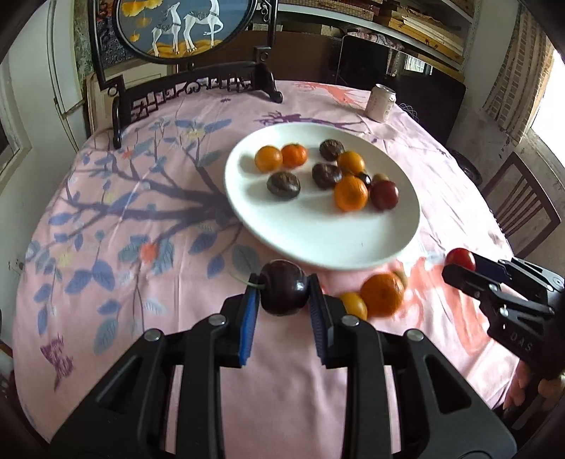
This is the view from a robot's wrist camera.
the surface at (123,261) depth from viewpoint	8 inches.
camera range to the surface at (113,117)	12 inches.
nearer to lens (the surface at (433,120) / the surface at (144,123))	The surface at (144,123).
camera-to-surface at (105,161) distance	12 inches.
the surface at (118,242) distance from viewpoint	8 inches.
